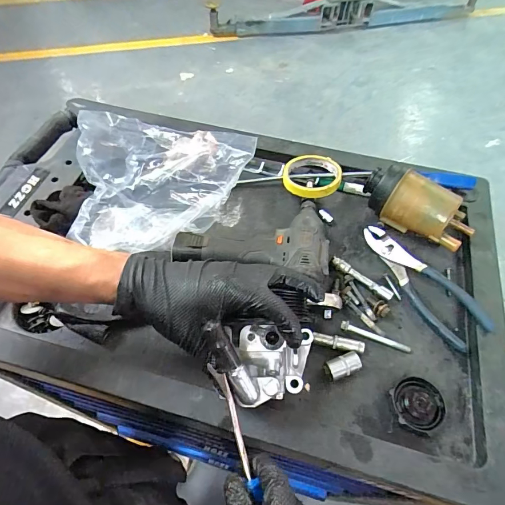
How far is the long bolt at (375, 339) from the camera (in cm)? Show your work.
Opposite edges: (340, 324), (411, 350)
True size parallel to the image plane ≈ 9.4 cm
Size in pixels = sqrt((411 - 340)^2 + (350 - 324)^2) = 76 px
Focal length ≈ 360 px
Depth = focal length * true size / size in pixels = 360 * 9.4 / 76 = 44.5 cm
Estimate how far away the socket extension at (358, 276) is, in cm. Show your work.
Opposite edges: (332, 259), (392, 298)
True size parallel to the image plane ≈ 9.7 cm
Size in pixels = sqrt((392 - 332)^2 + (298 - 259)^2) = 72 px
Depth = focal length * true size / size in pixels = 360 * 9.7 / 72 = 48.5 cm
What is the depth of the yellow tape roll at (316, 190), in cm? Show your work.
Opposite edges: (281, 177), (342, 177)
True size parallel to the image plane ≈ 9.7 cm
Size in pixels = 342 - 281 = 61 px
Depth = focal length * true size / size in pixels = 360 * 9.7 / 61 = 57.2 cm
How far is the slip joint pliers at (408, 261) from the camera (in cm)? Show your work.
Opposite edges: (363, 229), (492, 326)
True size parallel to the image plane ≈ 22.1 cm
Size in pixels = sqrt((492 - 363)^2 + (326 - 229)^2) = 161 px
Depth = focal length * true size / size in pixels = 360 * 22.1 / 161 = 49.4 cm
